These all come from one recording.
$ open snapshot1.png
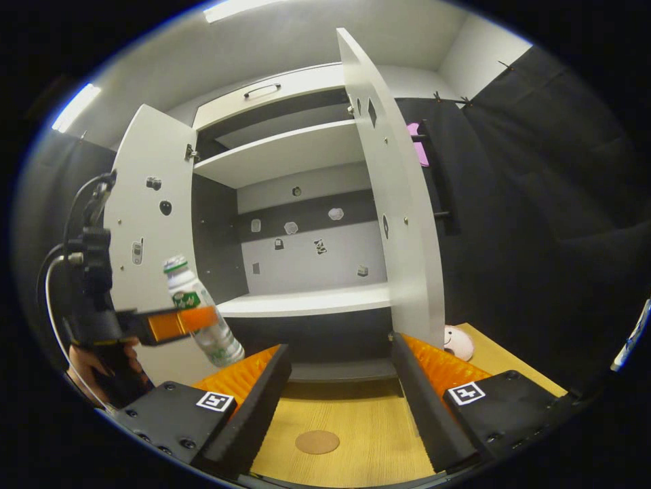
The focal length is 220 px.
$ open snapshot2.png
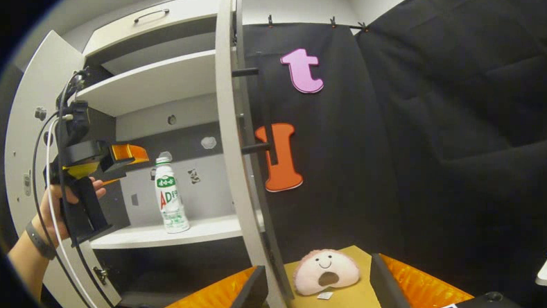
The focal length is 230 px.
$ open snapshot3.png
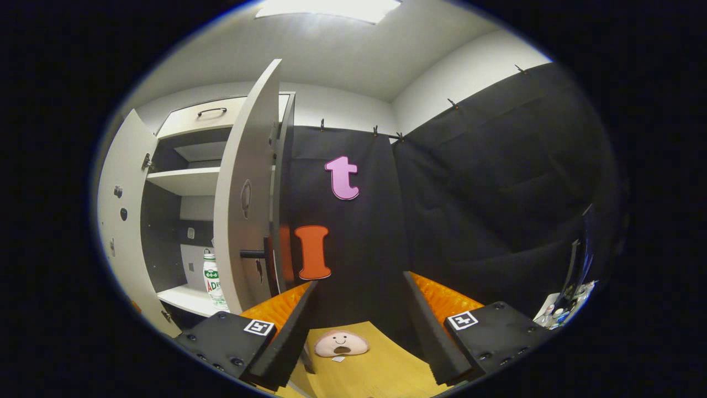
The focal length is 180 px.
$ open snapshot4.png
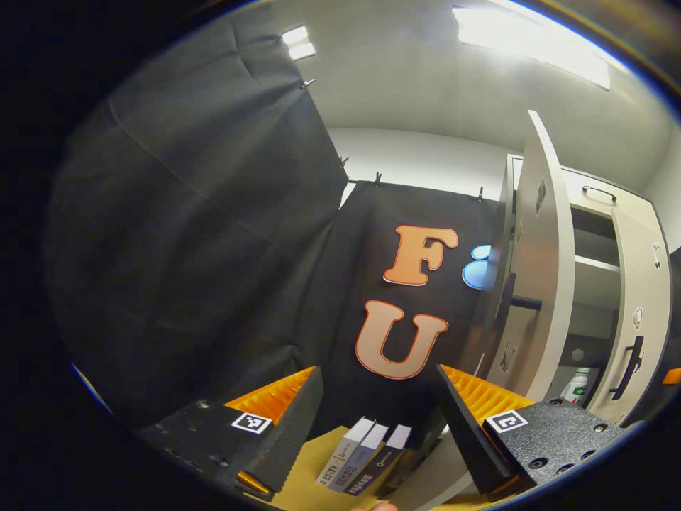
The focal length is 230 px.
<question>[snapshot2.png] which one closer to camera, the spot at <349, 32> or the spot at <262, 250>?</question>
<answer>The spot at <262, 250>.</answer>
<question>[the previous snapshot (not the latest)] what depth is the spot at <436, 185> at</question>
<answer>34.3 in.</answer>
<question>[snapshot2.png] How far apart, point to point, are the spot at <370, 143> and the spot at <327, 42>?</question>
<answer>26.2 in.</answer>
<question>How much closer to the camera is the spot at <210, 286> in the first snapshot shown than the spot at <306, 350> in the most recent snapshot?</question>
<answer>12.2 in.</answer>
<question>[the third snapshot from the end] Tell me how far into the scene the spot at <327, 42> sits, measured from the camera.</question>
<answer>41.0 in.</answer>
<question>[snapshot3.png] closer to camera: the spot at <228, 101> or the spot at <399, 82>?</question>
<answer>The spot at <228, 101>.</answer>
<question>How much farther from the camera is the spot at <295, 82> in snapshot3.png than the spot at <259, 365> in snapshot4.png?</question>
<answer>35.7 in.</answer>
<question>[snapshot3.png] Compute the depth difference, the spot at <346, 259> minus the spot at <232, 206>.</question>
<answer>28.1 in.</answer>
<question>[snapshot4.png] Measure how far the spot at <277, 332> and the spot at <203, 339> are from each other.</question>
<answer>13.1 in.</answer>
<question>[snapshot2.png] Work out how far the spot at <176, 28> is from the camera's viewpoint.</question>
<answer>18.6 in.</answer>
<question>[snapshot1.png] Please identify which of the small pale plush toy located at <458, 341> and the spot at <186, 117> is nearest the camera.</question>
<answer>The spot at <186, 117>.</answer>
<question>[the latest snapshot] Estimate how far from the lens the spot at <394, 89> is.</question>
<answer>63.7 in.</answer>
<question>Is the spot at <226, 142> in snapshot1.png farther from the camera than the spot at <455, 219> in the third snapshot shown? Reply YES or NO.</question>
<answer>NO.</answer>
